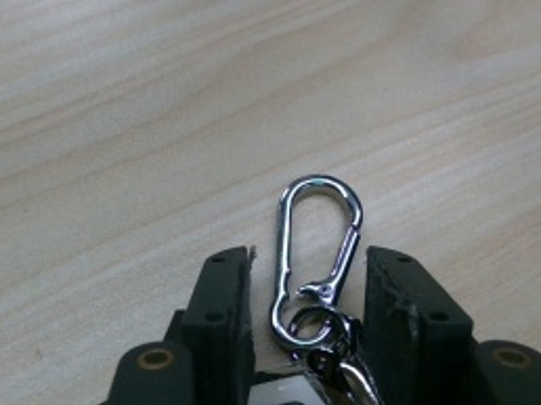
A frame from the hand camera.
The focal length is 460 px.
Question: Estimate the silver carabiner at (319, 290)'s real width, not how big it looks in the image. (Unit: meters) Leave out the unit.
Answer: 0.018

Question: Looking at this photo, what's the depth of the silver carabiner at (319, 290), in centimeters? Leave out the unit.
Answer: 11.2

